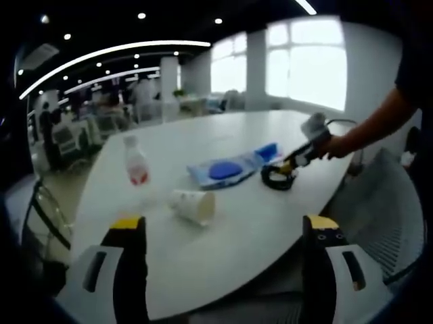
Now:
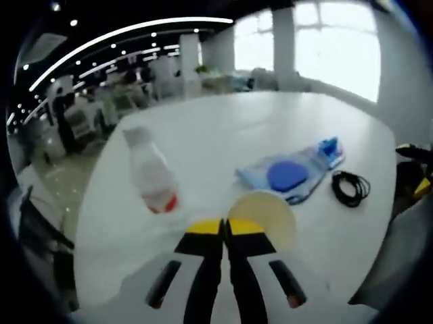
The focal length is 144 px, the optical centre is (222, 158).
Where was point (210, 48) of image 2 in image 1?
[189, 71]
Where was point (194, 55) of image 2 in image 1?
[173, 77]
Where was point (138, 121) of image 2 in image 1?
[122, 139]
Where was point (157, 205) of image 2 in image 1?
[136, 176]
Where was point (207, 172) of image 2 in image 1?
[170, 171]
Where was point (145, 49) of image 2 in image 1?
[128, 70]
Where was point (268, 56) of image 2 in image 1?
[241, 78]
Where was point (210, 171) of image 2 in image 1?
[172, 170]
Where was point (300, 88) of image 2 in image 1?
[268, 107]
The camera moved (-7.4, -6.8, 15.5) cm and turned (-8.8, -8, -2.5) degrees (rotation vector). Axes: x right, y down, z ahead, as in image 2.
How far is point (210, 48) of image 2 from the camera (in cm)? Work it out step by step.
Same point in image 1: (189, 71)
Lens distortion: too large to triangulate
Depth ≈ 446.4 cm
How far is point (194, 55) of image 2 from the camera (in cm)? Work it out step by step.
Same point in image 1: (173, 77)
Lens distortion: too large to triangulate
Depth ≈ 434.0 cm
